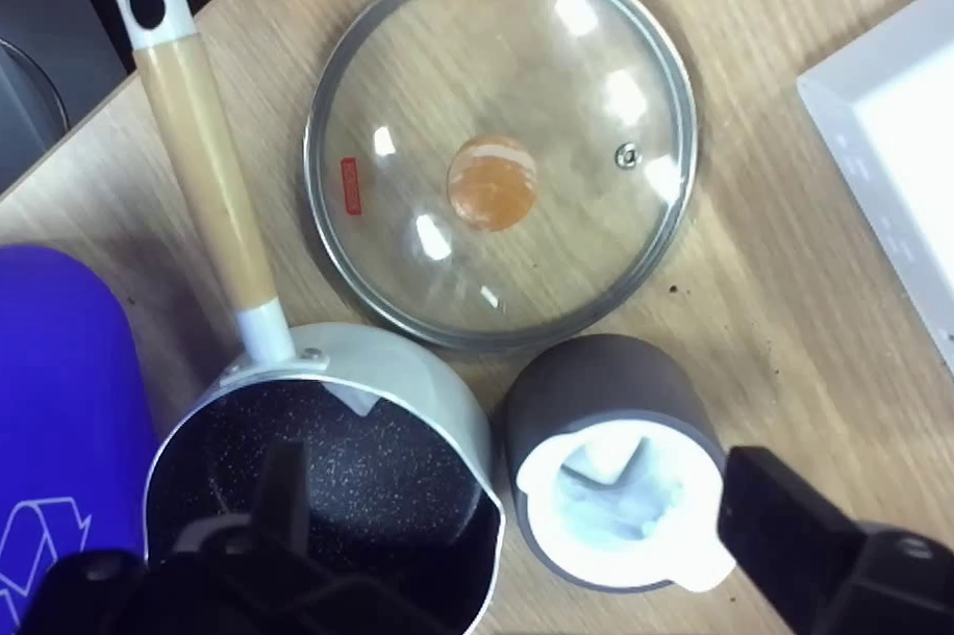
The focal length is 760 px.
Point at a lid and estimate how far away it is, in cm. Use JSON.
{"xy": [499, 144], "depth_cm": 29.5}
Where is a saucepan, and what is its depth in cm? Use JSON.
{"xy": [383, 539], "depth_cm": 43.4}
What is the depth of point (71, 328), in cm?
34.9
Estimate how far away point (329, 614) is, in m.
0.091
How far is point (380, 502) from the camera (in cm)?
42.5
